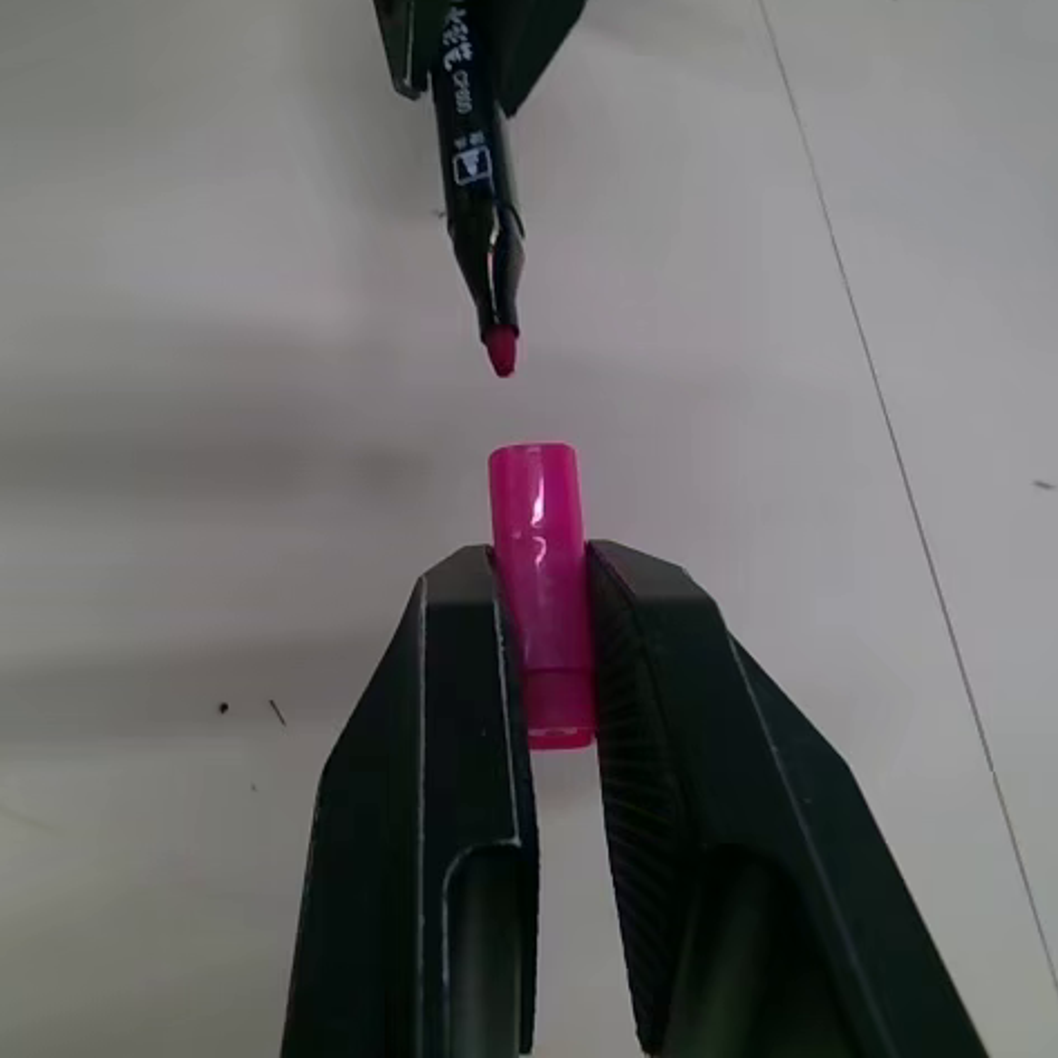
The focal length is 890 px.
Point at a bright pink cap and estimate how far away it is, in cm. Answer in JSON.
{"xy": [535, 558], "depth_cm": 9.5}
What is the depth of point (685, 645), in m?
0.072
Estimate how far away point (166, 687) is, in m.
0.146
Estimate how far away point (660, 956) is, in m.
0.065
